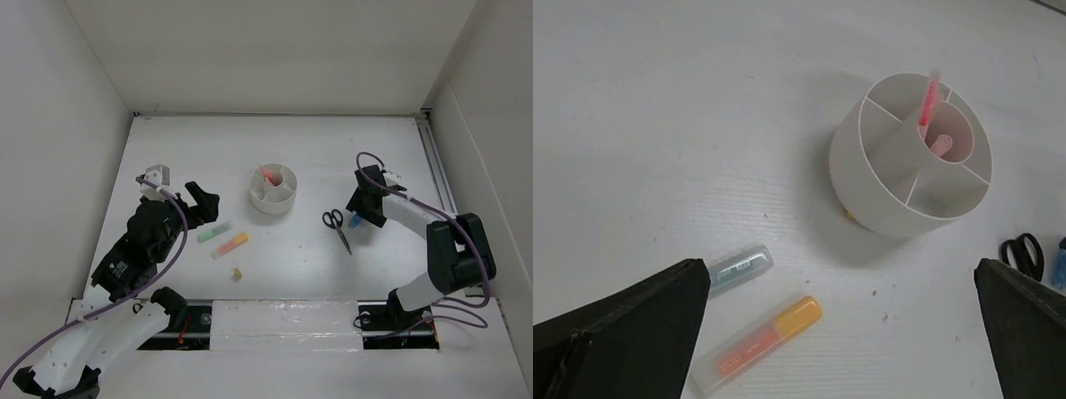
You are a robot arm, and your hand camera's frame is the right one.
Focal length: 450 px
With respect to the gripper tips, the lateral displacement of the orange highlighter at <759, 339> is 0.078 m left.
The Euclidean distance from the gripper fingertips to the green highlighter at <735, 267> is 0.257 m.
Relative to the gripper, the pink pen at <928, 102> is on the right.
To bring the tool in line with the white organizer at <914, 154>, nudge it right.
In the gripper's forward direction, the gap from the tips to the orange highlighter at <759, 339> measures 0.077 m.
